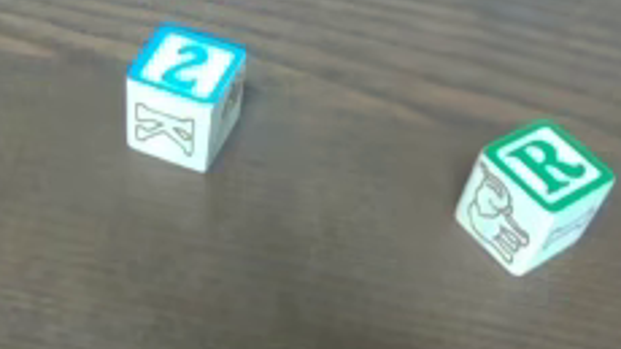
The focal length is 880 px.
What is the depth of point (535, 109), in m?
0.316
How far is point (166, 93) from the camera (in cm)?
26.0
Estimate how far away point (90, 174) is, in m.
0.279
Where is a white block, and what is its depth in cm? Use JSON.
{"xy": [184, 74], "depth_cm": 26.4}
